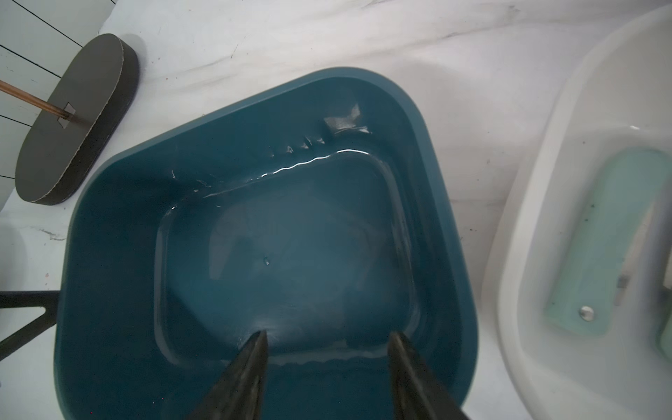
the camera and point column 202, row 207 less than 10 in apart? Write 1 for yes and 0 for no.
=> 1
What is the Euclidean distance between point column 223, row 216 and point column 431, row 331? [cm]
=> It's about 17.3 cm.
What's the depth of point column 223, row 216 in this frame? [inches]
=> Depth: 7.9 in.
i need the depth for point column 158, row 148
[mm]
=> The depth is 161 mm.
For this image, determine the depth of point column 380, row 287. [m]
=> 0.150 m, roughly.
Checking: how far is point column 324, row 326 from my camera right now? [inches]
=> I'd say 6.2 in.
